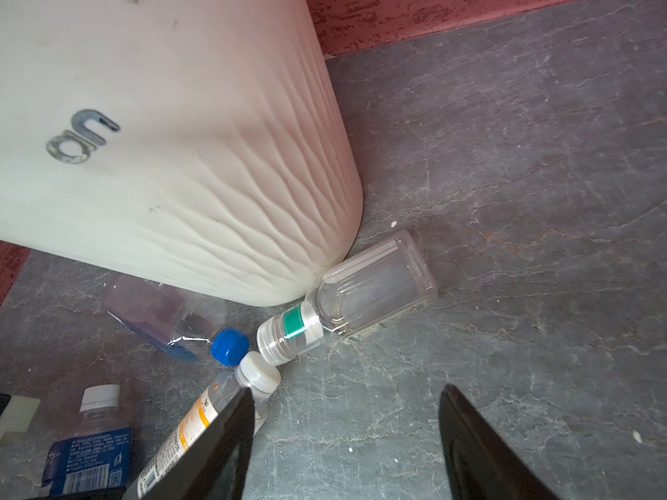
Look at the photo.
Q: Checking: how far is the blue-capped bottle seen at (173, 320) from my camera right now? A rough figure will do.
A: 11 inches
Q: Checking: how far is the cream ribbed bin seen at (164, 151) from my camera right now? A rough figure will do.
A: 5 inches
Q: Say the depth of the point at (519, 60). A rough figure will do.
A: 13 inches
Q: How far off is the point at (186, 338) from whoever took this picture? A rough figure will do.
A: 11 inches
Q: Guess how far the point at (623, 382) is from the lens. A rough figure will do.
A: 8 inches
